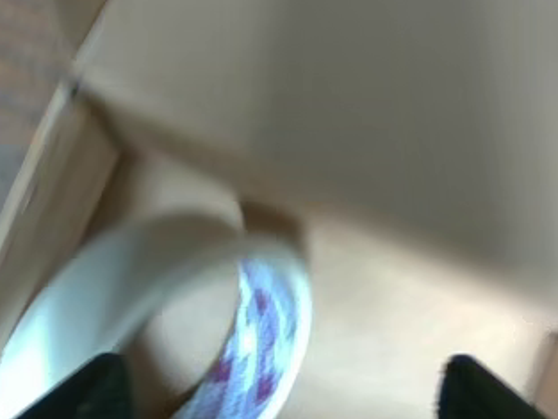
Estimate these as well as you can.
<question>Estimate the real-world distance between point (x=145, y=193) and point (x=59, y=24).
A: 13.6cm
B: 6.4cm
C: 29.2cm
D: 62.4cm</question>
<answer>B</answer>
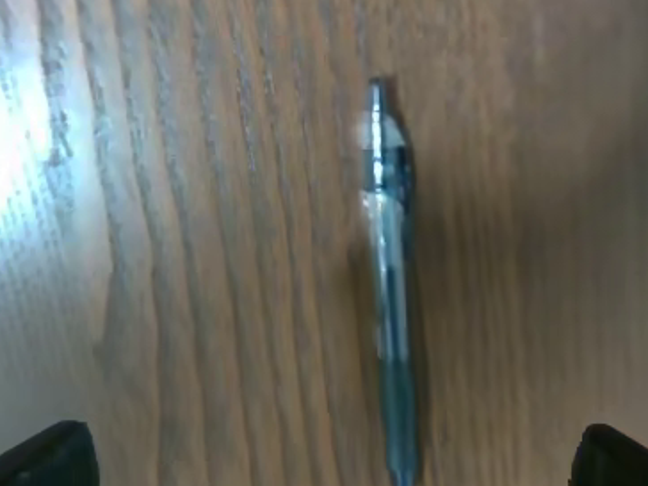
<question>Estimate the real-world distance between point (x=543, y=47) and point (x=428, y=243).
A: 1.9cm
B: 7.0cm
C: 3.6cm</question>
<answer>B</answer>
